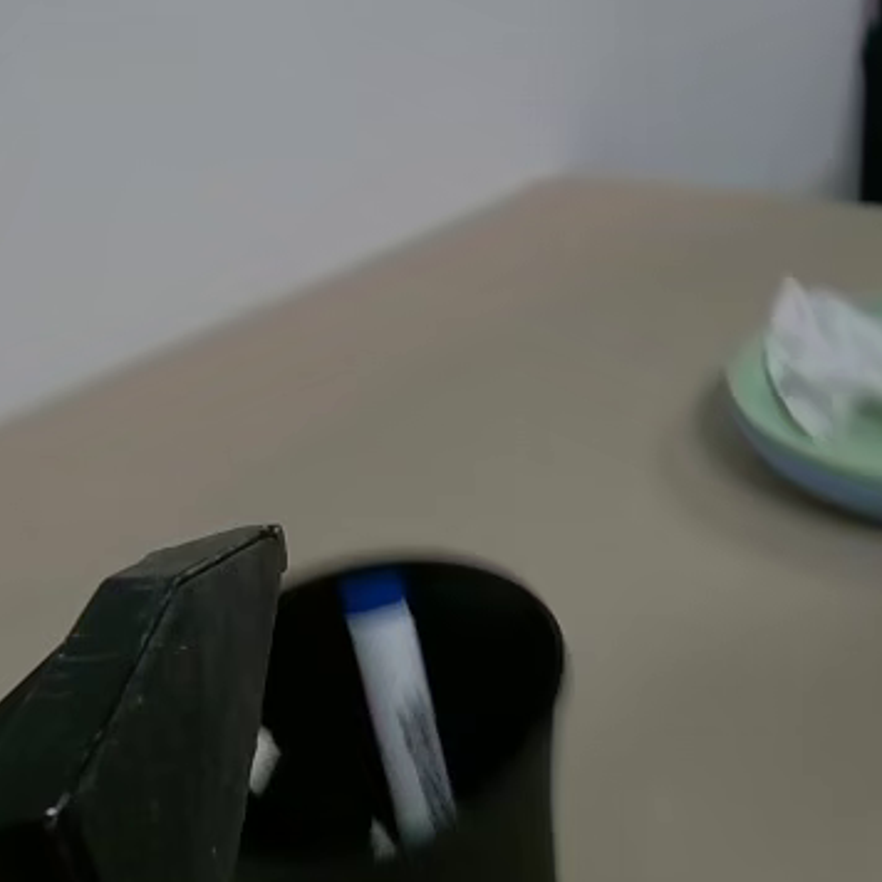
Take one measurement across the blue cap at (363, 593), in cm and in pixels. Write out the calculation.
Real span ≈ 1.3 cm
Opposite edges: (343, 598), (401, 584)
Apparent span = √((401 - 343)² + (598 - 584)²) = 60 px
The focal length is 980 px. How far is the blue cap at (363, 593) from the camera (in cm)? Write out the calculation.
Distance from the camera = focal length × real span / apparent span = 980 × 1.3 / 60 = 21.2 cm
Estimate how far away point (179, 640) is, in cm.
7.5
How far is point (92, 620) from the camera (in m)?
0.074
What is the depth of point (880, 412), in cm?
45.1
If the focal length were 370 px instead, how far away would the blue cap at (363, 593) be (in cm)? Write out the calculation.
Distance from the camera = focal length × real span / apparent span = 370 × 1.3 / 60 = 8.0 cm
